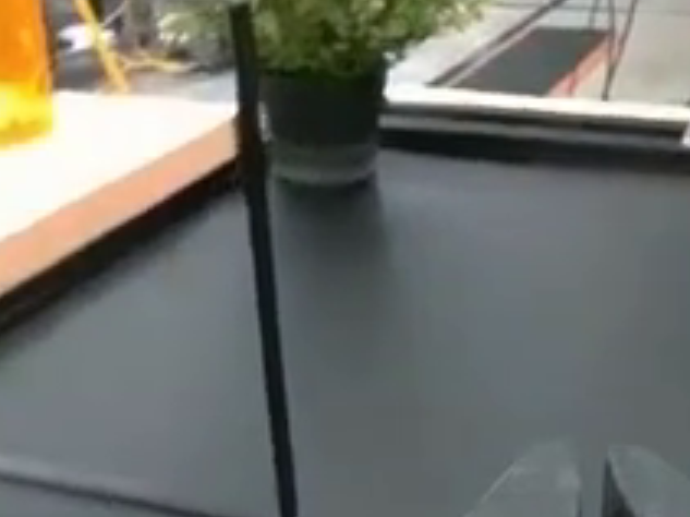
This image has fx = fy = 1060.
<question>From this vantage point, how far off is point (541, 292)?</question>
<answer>21.1 inches.</answer>
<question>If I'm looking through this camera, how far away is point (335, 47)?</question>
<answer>26.3 inches.</answer>
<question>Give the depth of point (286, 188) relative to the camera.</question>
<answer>27.7 inches.</answer>
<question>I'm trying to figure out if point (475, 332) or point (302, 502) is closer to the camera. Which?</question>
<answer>Point (302, 502).</answer>
